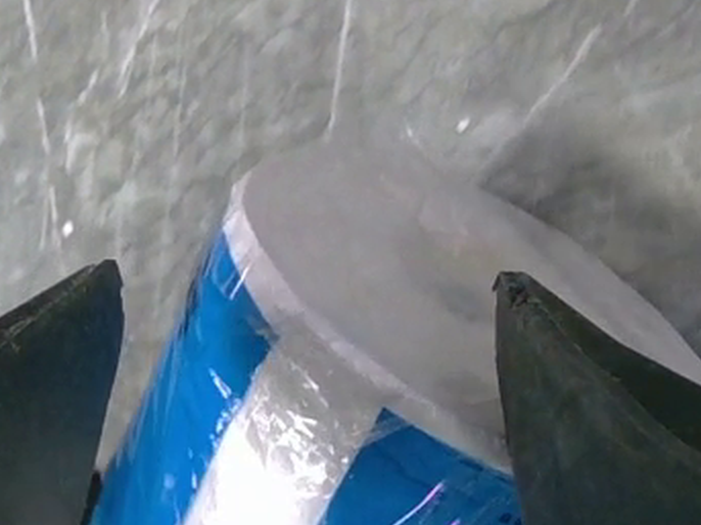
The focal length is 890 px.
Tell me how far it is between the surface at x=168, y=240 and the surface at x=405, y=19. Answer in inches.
Approx. 5.2 in
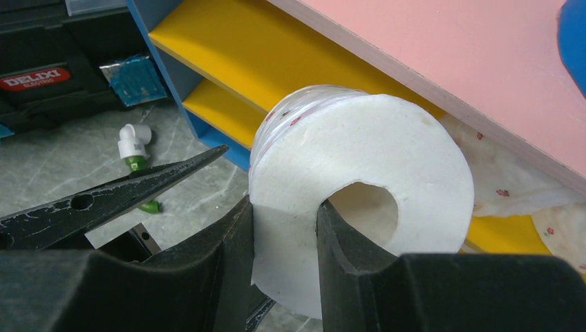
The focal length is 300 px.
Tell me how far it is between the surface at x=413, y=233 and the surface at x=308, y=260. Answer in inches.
Approx. 2.0 in
